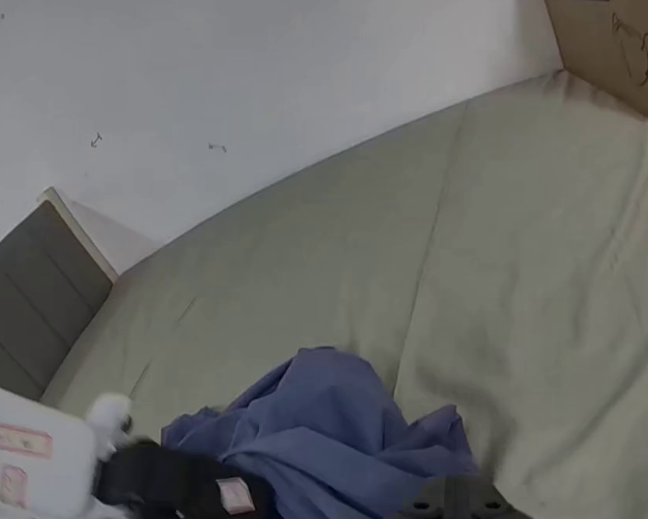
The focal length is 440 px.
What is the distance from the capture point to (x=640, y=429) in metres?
0.230

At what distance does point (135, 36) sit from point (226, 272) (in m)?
0.742

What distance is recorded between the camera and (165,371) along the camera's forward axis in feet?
2.191

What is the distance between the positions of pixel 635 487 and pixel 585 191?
388 mm

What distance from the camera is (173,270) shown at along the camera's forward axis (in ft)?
3.556

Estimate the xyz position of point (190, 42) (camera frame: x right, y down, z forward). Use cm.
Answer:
(-37.6, -55.9, 106.8)

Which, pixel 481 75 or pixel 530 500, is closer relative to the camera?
pixel 530 500

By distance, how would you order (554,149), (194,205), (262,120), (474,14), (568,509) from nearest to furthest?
(568,509)
(554,149)
(474,14)
(262,120)
(194,205)

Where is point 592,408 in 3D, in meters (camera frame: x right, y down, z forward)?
(0.191, 0.109, 0.265)

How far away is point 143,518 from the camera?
0.241 m

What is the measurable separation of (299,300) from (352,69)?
700mm

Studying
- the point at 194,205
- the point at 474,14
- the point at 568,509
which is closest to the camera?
the point at 568,509

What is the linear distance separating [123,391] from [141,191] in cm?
77.1

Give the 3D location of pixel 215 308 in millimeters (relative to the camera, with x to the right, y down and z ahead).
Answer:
(-188, 80, 750)

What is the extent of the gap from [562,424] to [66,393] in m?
0.993

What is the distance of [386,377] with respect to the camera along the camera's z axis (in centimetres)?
40.7

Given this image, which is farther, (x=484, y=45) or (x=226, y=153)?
(x=226, y=153)

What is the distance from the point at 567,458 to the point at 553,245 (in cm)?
25.5

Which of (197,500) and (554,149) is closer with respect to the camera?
(197,500)

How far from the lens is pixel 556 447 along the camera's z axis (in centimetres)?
25.9

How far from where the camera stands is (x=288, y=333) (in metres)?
0.559

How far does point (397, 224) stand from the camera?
2.126ft

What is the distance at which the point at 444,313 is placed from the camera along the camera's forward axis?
1.421 feet
